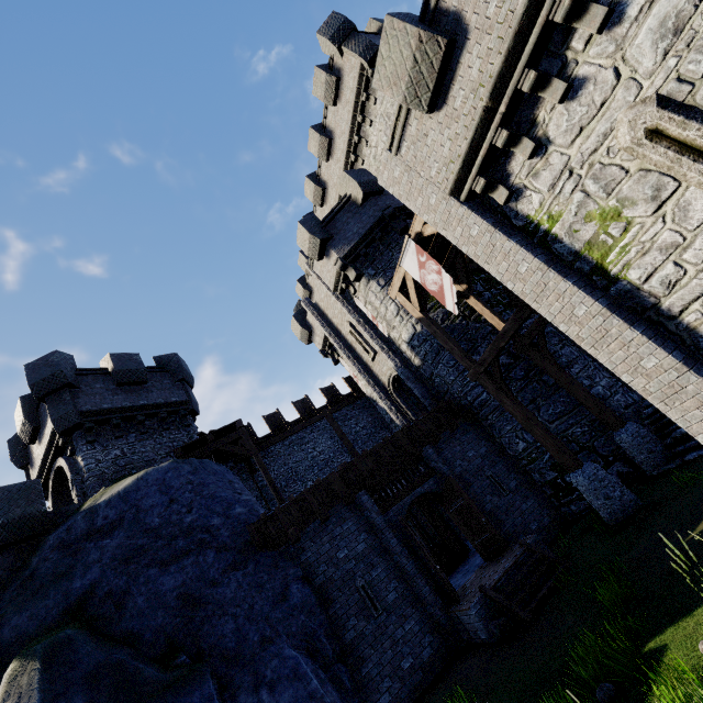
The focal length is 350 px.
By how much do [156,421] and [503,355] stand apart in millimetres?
15948

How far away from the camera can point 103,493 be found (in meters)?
12.2

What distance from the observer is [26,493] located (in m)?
11.3

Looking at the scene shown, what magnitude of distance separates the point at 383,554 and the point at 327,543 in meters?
1.74

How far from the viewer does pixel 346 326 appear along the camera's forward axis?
19844 millimetres

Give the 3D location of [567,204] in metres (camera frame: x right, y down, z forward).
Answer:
(4.40, -2.99, 7.17)

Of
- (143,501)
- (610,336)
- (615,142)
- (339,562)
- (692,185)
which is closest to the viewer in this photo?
(692,185)

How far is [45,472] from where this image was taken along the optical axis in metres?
15.3

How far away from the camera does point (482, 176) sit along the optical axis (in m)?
8.11

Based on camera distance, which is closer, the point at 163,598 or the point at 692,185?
the point at 692,185

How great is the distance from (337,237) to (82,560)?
15.6 meters

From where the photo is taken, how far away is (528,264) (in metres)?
7.74

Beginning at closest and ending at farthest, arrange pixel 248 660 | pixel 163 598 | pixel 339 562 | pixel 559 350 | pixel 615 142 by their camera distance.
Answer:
pixel 615 142 < pixel 248 660 < pixel 163 598 < pixel 339 562 < pixel 559 350

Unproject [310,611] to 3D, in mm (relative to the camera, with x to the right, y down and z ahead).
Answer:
(-1059, 6680, 9039)

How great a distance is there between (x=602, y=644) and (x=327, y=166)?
24.0m

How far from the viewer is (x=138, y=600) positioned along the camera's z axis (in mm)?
8523

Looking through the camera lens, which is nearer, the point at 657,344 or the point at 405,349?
the point at 657,344

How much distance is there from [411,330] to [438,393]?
122 inches

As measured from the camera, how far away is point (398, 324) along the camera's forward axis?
1633 centimetres

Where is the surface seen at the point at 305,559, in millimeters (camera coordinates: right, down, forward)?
(-1319, 6024, 10172)

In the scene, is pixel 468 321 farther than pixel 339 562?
Yes

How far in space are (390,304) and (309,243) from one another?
5.49 meters

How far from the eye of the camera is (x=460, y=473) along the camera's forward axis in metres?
12.8
